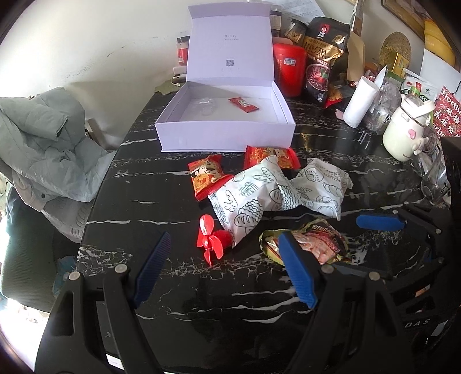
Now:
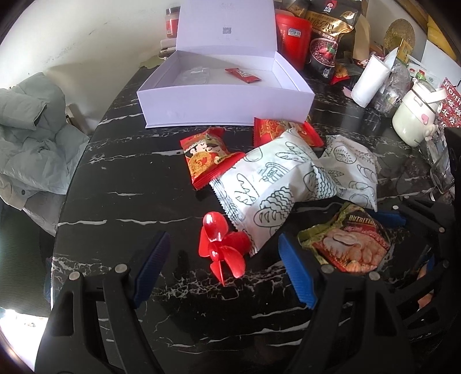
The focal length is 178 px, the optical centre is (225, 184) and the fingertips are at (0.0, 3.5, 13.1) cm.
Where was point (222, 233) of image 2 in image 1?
[211, 230]
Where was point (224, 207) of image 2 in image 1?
[216, 214]
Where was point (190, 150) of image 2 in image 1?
[194, 172]
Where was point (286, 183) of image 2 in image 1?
[255, 196]
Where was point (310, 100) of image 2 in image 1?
[292, 130]
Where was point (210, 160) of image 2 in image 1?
[208, 180]
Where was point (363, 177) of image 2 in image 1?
[327, 192]
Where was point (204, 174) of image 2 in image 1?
[204, 189]
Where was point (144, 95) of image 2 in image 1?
[159, 126]
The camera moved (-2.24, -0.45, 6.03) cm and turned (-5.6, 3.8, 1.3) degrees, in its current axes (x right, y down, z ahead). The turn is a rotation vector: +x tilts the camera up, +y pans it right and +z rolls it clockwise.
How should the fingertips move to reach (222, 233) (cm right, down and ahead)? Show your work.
Same point in image 1: (211, 230)
Lens distortion: small
Without the rotation = (211, 230) rotated by (5.6, -3.8, -1.3) degrees = (200, 213)
Shift in x = 200 - 222 = -22 px
Pixels from centre = 200 - 225 = -25 px
Depth = (focal length * move right - pixels from centre * move ahead) / shift = (178 * (-2.24) - (-25) * 6.03) / (-22) = (-398.72 - (-150.75)) / (-22) = -247.97 / (-22) = 11.3 cm
Right of the camera = (x - centre x) * depth / focal length = (222 - 225) * 11.3 / 178 = -0.2 cm
Down from the camera = (y - centre y) * depth / focal length = (233 - 184) * 11.3 / 178 = 3.1 cm
Offset = (right, down, depth) - fingertips = (-0.2, 3.1, 11.3) - (0.0, 3.5, 13.1) = (-0.2, -0.4, -1.8) cm
Between the fingers? yes
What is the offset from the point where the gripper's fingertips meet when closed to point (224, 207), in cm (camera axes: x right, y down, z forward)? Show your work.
Same point in image 1: (216, 214)
Lens distortion: small
Without the rotation = (216, 214) rotated by (5.6, -3.8, -1.3) degrees = (205, 197)
Shift in x = 205 - 224 = -19 px
Pixels from centre = 205 - 225 = -20 px
Depth = (focal length * move right - pixels from centre * move ahead) / shift = (178 * (-2.24) - (-20) * 6.03) / (-19) = (-398.72 - (-120.6)) / (-19) = -278.12 / (-19) = 14.6 cm
Right of the camera = (x - centre x) * depth / focal length = (224 - 225) * 14.6 / 178 = -0.1 cm
Down from the camera = (y - centre y) * depth / focal length = (207 - 184) * 14.6 / 178 = 1.9 cm
Offset = (right, down, depth) - fingertips = (-0.1, 1.9, 14.6) - (0.0, 3.5, 13.1) = (-0.1, -1.6, 1.5) cm
Between the fingers? no
